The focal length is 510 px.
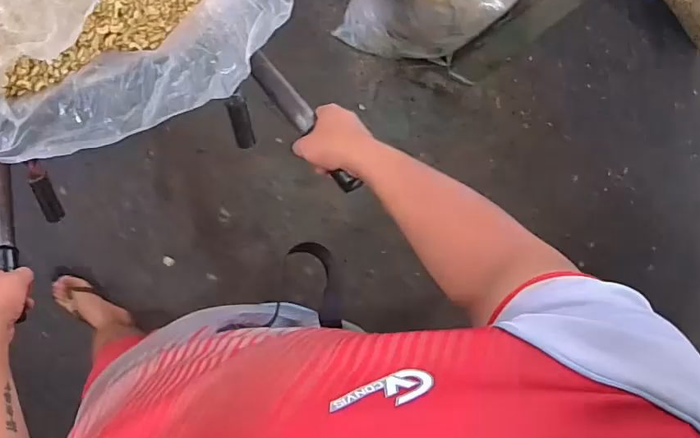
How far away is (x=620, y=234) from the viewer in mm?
1988

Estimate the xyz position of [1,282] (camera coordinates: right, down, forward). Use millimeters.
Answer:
(-377, 90, 468)

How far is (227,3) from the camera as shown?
64.1 cm

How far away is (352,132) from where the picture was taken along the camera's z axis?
593mm

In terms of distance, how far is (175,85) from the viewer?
62.9 cm

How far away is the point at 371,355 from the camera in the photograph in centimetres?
26.0

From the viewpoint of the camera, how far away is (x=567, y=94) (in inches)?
78.66

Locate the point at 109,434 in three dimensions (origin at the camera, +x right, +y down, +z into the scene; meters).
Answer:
(-0.141, 0.147, 0.281)

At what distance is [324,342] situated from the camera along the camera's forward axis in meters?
0.287

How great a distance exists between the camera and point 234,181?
154.5 centimetres

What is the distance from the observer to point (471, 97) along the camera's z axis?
1830 millimetres

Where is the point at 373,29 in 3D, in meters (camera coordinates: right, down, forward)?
(0.096, -0.633, 1.649)
